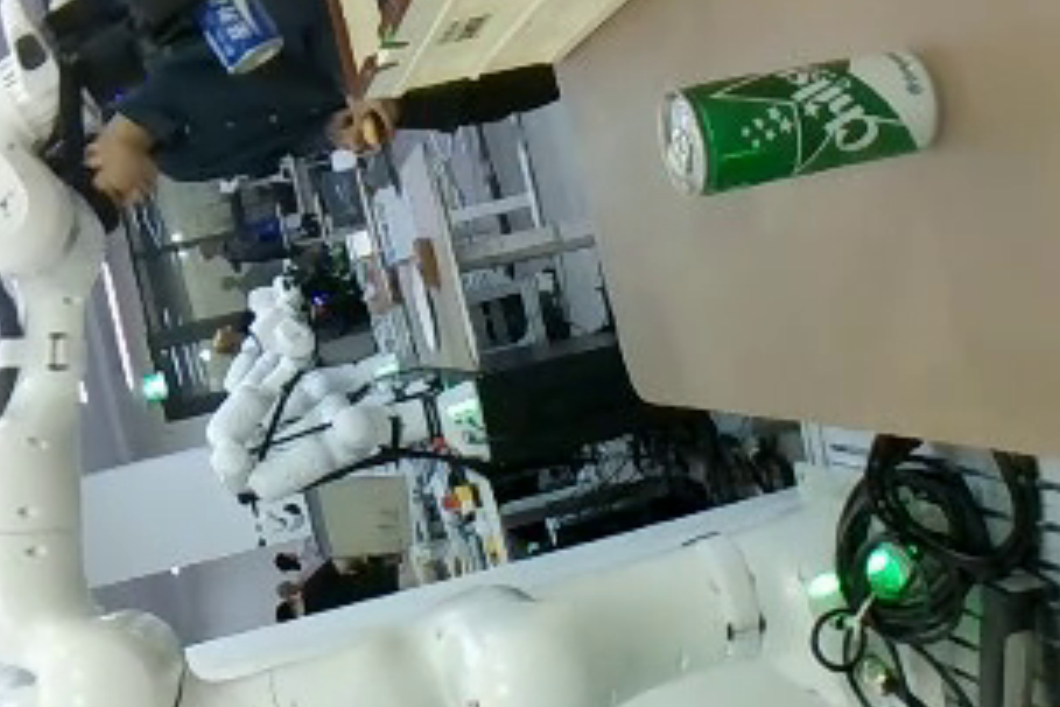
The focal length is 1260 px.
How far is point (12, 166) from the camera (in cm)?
95.5
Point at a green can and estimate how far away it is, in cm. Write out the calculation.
Position in the image: (802, 120)
Endpoints: (788, 70), (808, 173)
Apparent size = sqrt((808 - 788)^2 + (173 - 70)^2) = 105 px
Physical size: about 5.1 cm
Distance = focal length * physical size / apparent size = 1260 * 5.1 / 105 = 61.2 cm
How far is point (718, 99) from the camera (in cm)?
57.8
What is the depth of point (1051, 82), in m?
0.500
